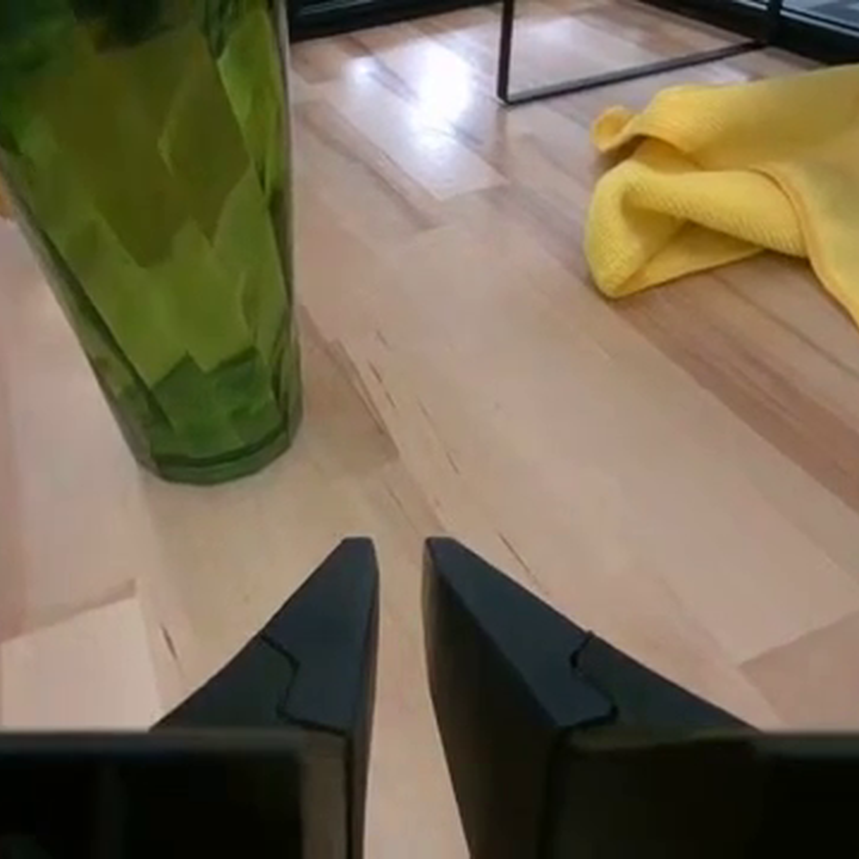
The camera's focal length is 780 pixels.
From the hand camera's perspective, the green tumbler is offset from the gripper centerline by 0.066 meters up.
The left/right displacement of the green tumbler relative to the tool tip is 0.057 meters left.
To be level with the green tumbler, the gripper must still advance 0.085 meters.
